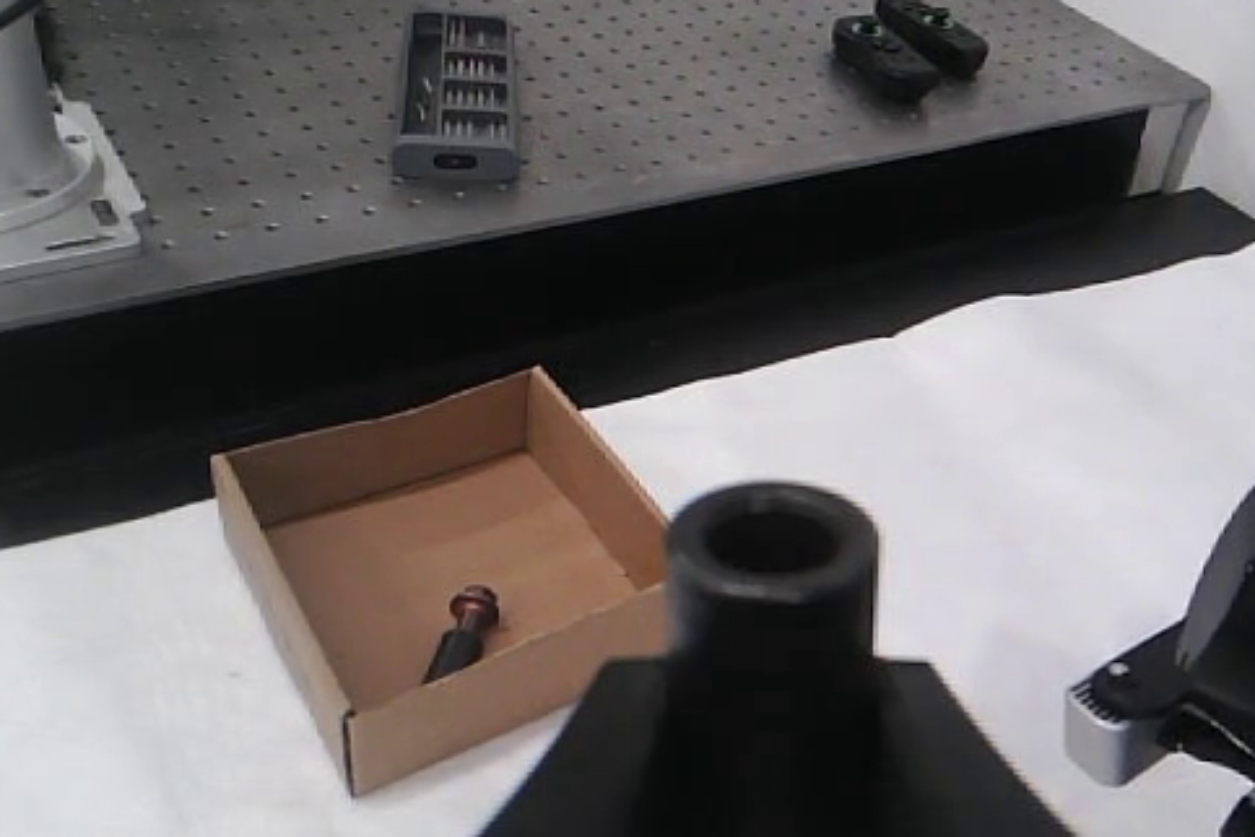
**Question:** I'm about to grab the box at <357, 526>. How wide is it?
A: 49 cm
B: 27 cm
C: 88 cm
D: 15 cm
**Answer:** D

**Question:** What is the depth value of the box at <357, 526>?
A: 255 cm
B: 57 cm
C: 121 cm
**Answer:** B

